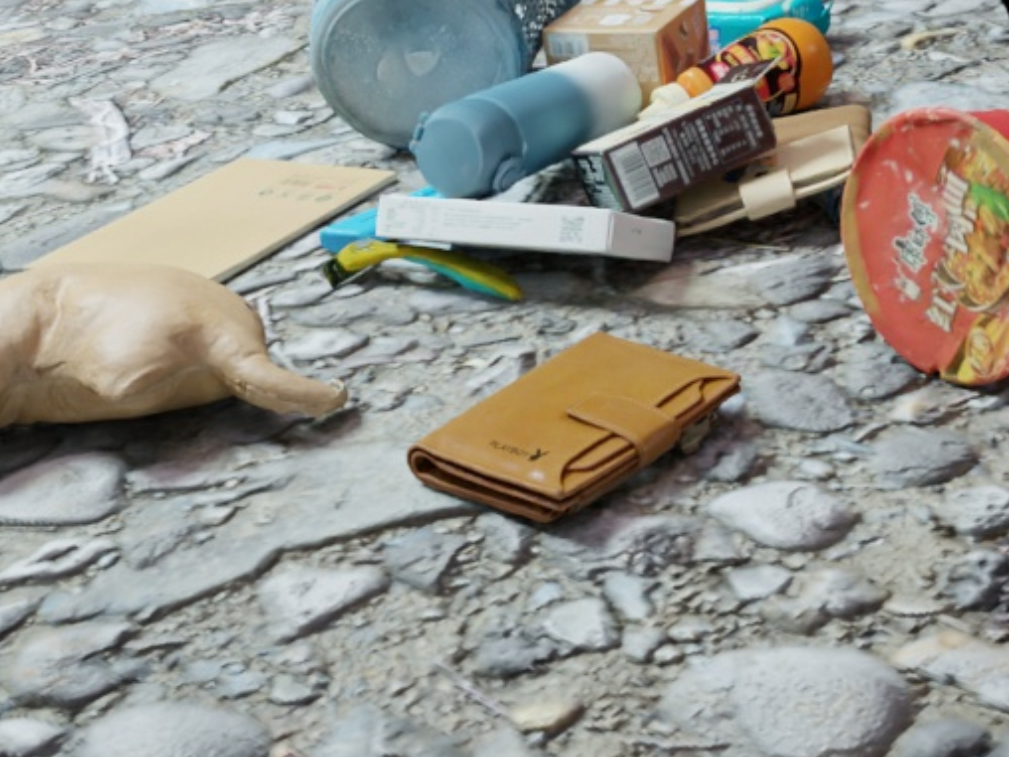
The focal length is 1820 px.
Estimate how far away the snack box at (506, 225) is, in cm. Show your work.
Opposite edges: (374, 215), (674, 238)
Physical size parallel to the image plane: about 17.7 cm
Size in pixels = sqrt((674 - 374)^2 + (238 - 215)^2) = 301 px
Depth = focal length * physical size / size in pixels = 1820 * 17.7 / 301 = 107.0 cm
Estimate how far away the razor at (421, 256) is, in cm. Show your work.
Opposite edges: (322, 267), (518, 286)
Physical size parallel to the image plane: about 11.6 cm
Size in pixels = sqrt((518 - 322)^2 + (286 - 267)^2) = 197 px
Depth = focal length * physical size / size in pixels = 1820 * 11.6 / 197 = 107.2 cm
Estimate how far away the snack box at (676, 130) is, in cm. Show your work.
Opposite edges: (586, 190), (765, 103)
Physical size parallel to the image plane: about 12.3 cm
Size in pixels = sqrt((765 - 586)^2 + (190 - 103)^2) = 199 px
Depth = focal length * physical size / size in pixels = 1820 * 12.3 / 199 = 112.5 cm
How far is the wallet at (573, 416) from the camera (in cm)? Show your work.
Opposite edges: (407, 462), (739, 378)
Physical size parallel to the image plane: about 16.3 cm
Size in pixels = sqrt((739 - 407)^2 + (462 - 378)^2) = 342 px
Depth = focal length * physical size / size in pixels = 1820 * 16.3 / 342 = 86.7 cm
